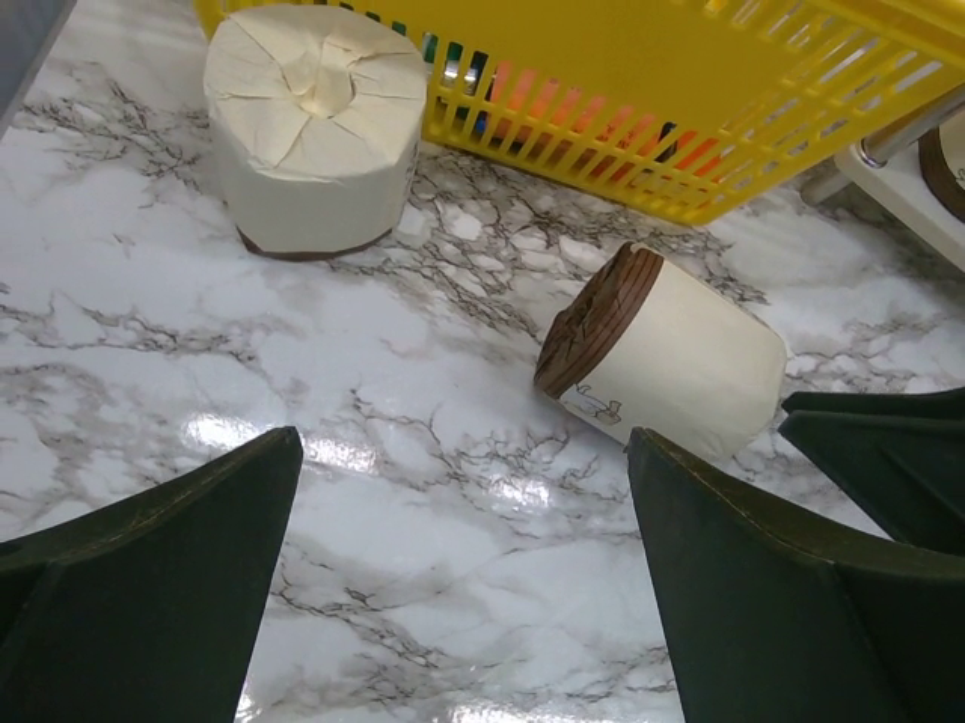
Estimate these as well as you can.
Would the gripper still be short of the yellow basket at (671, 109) after advancing 10 centimeters in the direction it points? Yes.
Would the gripper still be short of the roll at (312, 89) after advancing 9.8 centimeters in the direction it points? Yes.
left or right of the gripper, the roll at (312, 89)? Left.
Checking alignment with the yellow basket: does the arm go left or right? Right.
